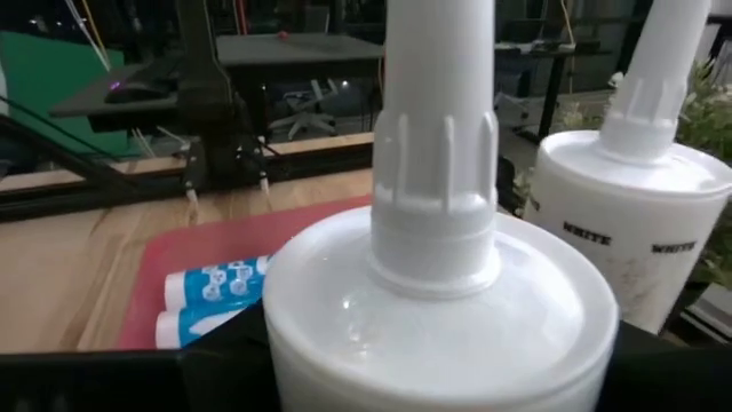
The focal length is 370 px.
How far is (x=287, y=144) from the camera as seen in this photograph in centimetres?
75.4

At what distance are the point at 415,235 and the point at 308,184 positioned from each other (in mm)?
550

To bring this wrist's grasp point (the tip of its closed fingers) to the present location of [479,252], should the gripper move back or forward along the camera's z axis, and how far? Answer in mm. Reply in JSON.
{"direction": "back", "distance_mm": 47}

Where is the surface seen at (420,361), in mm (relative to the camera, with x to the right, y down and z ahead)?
(7, 22, 52)

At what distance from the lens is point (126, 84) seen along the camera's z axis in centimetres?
81.4

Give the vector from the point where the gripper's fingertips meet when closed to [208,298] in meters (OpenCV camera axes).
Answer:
(-0.150, 0.060, 0.205)

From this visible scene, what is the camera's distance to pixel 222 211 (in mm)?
524

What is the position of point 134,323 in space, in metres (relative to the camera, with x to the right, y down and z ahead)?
(-0.173, 0.085, 0.266)

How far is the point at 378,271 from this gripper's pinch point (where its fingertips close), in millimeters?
48

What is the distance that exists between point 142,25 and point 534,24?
9.961ft

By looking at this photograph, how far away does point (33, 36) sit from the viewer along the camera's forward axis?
2.646 metres

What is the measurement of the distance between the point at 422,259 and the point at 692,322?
0.388 metres

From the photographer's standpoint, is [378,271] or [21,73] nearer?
[378,271]

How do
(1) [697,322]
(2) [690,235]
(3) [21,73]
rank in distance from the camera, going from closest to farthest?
1. (2) [690,235]
2. (1) [697,322]
3. (3) [21,73]

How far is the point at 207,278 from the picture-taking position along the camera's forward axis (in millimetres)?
323

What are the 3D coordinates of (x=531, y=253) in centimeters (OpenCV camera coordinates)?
(3.1, 0.9, 7.3)

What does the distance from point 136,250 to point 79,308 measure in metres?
0.099

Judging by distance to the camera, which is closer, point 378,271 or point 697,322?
point 378,271

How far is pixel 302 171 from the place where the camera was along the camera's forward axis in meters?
0.618

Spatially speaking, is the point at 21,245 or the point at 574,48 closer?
the point at 21,245

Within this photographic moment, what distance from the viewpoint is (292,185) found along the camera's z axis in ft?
1.949

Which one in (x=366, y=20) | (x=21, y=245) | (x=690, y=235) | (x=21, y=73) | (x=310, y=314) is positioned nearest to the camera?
(x=310, y=314)

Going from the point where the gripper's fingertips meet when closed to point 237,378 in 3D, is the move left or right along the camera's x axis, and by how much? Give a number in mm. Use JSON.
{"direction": "left", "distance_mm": 27}

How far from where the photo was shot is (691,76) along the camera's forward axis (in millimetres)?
231

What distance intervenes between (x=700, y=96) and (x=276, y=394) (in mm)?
285

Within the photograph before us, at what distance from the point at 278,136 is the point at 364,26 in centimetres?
133.3

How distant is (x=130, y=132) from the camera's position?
32.75 inches
